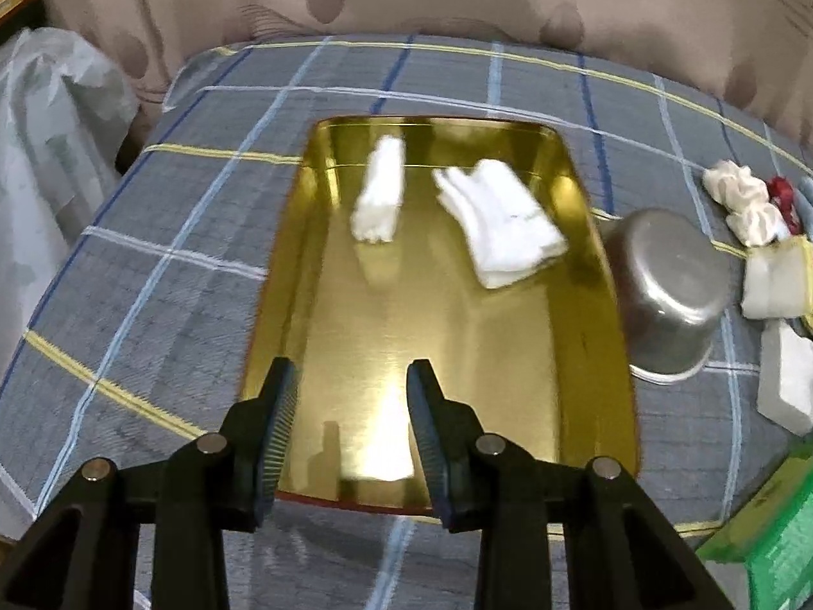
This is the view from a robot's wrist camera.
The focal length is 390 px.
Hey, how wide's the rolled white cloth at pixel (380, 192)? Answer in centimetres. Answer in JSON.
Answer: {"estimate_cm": 2.5}
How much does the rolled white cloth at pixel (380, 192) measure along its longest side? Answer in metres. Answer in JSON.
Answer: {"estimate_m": 0.072}
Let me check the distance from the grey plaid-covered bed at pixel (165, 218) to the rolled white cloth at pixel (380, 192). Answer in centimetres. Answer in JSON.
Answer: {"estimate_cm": 18.1}
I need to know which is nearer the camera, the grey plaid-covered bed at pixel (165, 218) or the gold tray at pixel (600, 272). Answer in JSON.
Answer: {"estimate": "gold tray"}
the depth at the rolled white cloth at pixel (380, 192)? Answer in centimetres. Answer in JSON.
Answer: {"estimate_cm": 22.7}
